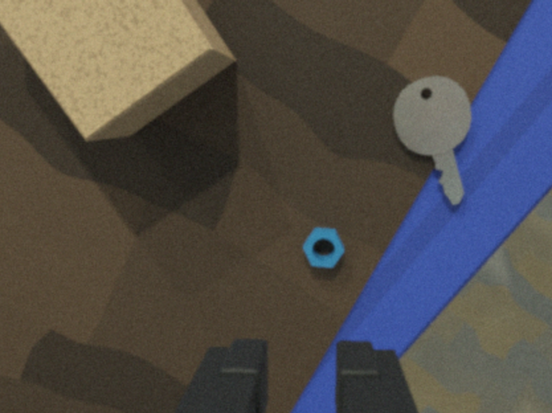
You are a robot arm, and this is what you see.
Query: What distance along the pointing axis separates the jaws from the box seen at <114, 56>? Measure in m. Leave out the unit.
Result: 0.038
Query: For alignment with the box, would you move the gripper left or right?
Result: left
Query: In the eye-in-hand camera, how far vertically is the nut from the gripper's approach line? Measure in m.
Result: 0.012 up
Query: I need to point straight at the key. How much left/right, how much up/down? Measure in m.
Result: 0.044 right, 0.059 up
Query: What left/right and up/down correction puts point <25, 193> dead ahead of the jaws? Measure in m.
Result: 0.104 left, 0.035 up
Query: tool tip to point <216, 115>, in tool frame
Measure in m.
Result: 0.032 left, 0.063 up, 0.076 forward
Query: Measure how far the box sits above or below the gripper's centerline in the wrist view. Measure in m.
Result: 0.078 up
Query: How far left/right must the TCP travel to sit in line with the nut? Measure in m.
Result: 0.008 right
